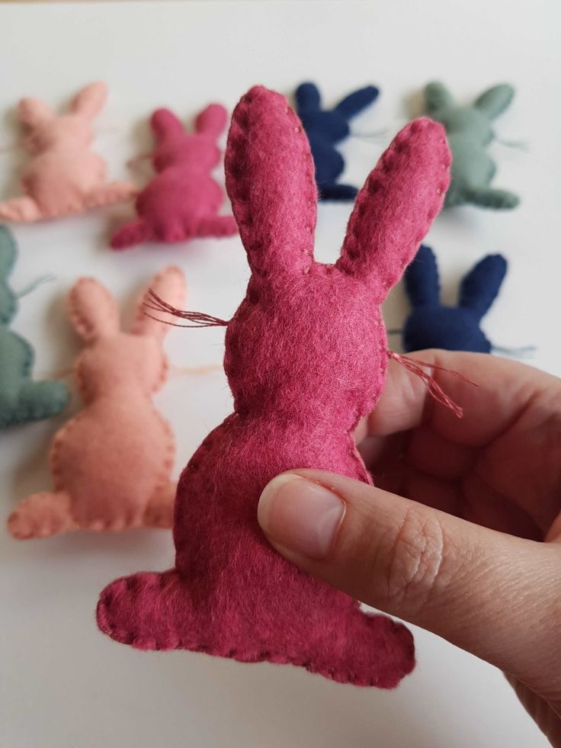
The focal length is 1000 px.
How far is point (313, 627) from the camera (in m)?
0.26
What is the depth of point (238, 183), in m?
0.27
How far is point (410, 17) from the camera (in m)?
0.48
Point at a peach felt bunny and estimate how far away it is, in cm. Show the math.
Pixel: (111, 425)
Edges: (91, 528), (164, 270)
Span in the image = sqrt((164 - 91)^2 + (528 - 270)^2) = 268 px
True span ≈ 9.9 cm
Distance = focal length * true span / span in the image = 1000 * 9.9 / 268 = 36.9 cm
